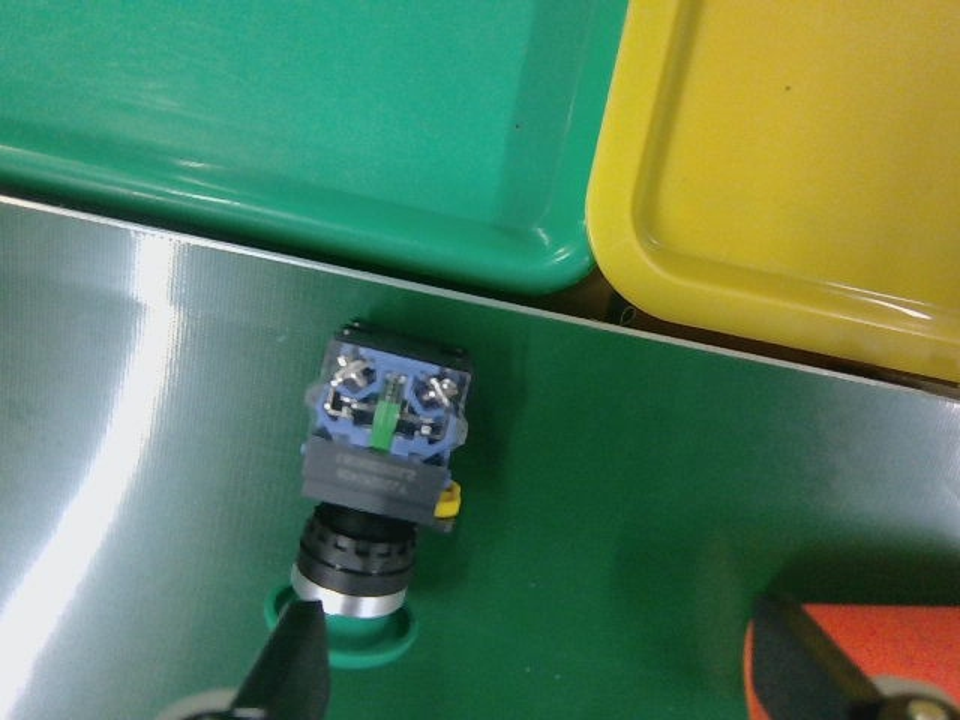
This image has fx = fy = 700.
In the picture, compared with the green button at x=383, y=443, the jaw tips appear lower.
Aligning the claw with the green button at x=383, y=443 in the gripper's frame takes 0.04 meters to the left and 0.04 meters up.
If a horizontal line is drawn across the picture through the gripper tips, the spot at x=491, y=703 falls below it.
